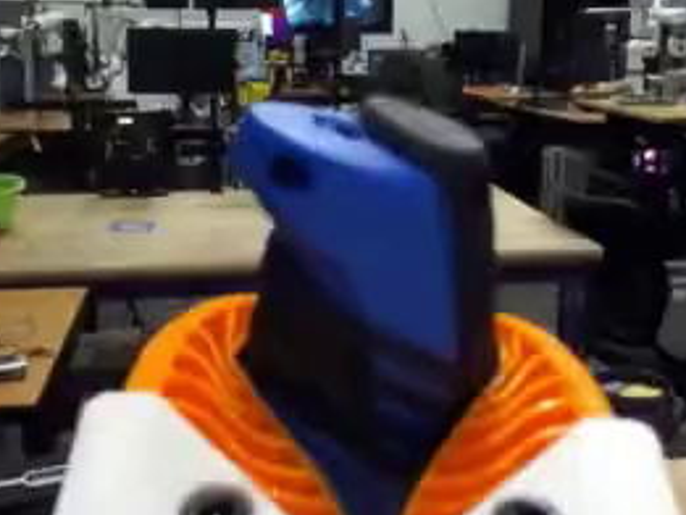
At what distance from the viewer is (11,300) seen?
73.79 inches

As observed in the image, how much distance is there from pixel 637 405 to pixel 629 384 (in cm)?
3.1

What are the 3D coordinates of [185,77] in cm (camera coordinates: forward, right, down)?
(417.3, -68.0, -77.8)

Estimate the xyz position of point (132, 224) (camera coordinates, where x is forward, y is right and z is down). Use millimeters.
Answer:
(2512, -544, -86)

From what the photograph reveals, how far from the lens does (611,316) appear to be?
2.49 meters

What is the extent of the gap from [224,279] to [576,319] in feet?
2.67

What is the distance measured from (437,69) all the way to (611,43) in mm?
995

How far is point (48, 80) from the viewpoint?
14.270ft

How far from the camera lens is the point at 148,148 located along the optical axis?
2.93 meters

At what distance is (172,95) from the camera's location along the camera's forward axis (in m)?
4.20

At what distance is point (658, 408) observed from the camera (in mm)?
894

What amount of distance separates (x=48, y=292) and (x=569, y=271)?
1.13 metres

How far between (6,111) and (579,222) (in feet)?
8.75

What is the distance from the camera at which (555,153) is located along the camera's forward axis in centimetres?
449.9

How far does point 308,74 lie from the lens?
510.1cm

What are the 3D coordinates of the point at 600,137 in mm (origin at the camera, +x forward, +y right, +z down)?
(4712, 1256, -585)

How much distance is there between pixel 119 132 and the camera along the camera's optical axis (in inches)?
115.55
